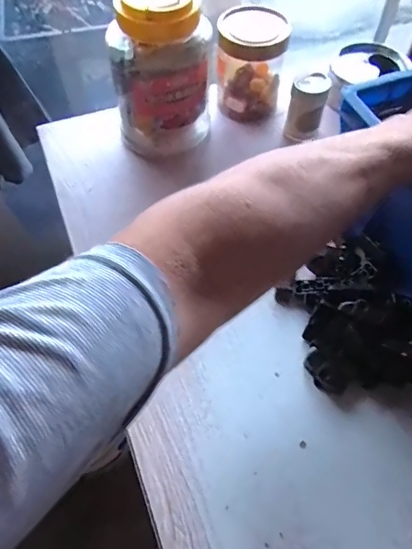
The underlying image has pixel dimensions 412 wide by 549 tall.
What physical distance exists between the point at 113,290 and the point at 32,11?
115.2 cm

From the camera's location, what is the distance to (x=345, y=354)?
392 mm

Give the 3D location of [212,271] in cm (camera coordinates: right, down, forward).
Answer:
(0.3, -0.1, 24.3)

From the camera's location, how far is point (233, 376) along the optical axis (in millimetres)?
405

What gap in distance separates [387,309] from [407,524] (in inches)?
6.96

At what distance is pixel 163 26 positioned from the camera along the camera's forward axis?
0.448 metres

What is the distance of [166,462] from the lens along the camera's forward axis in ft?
1.188

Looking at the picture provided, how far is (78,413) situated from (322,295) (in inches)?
11.90

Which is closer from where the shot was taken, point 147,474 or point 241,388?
point 147,474

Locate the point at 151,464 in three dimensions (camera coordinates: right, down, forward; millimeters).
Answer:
(-46, 162, 360)

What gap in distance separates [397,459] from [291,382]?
0.352 ft

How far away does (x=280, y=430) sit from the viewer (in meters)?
0.377

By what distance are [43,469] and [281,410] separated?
0.256m

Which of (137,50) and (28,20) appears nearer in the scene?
(137,50)

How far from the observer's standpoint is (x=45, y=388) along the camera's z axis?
0.561 feet

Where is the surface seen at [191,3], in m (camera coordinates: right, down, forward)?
(-0.015, -0.266, 0.444)

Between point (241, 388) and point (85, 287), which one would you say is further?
point (241, 388)

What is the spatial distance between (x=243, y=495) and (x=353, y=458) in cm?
9.9

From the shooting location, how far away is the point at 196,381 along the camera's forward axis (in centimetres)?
40.2

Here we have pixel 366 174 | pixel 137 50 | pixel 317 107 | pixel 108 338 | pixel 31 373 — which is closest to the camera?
pixel 31 373

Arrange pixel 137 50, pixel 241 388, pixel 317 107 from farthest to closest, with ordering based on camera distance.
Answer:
pixel 317 107
pixel 137 50
pixel 241 388

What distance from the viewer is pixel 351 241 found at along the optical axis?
1.505 ft

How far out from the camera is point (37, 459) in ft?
0.554
